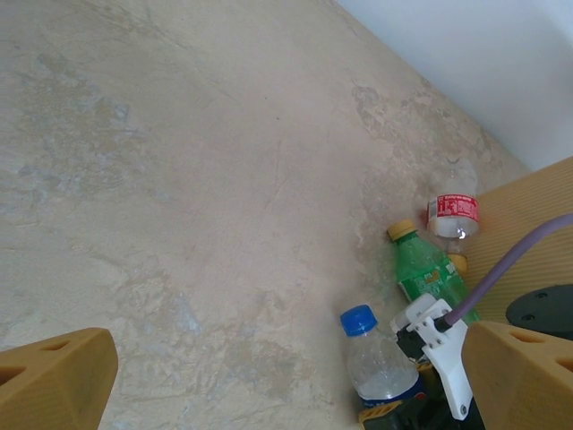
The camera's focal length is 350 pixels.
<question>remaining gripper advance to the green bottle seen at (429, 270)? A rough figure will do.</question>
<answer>around 243 millimeters</answer>
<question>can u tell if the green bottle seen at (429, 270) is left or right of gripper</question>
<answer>right</answer>
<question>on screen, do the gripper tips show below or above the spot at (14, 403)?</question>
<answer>above</answer>
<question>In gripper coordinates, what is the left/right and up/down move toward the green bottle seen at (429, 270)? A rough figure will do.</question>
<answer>156 millimeters right, then 149 millimeters down</answer>
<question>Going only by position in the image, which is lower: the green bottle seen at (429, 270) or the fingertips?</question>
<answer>the fingertips</answer>
